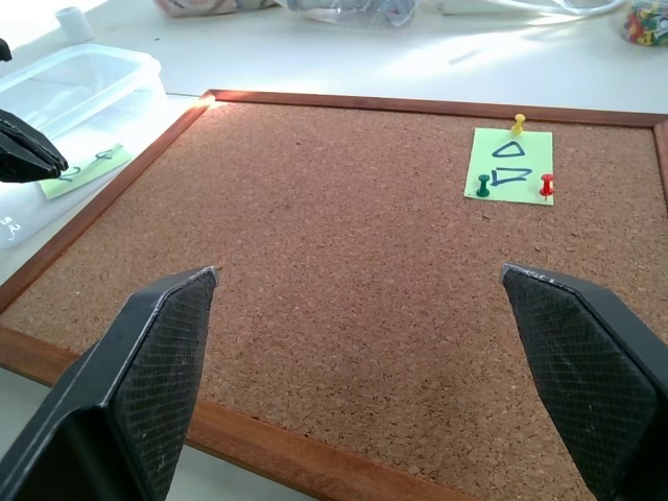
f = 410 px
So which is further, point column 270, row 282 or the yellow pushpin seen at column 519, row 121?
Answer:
yellow pushpin seen at column 519, row 121
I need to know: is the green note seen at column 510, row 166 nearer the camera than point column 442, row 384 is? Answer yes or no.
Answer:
no
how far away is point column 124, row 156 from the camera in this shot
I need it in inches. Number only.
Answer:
14.3
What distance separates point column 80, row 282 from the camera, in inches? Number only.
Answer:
10.2
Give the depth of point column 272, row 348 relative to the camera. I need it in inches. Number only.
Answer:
8.0
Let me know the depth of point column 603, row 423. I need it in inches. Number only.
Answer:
2.6
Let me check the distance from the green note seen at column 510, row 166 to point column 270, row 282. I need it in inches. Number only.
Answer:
6.8
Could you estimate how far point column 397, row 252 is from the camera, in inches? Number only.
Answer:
9.2
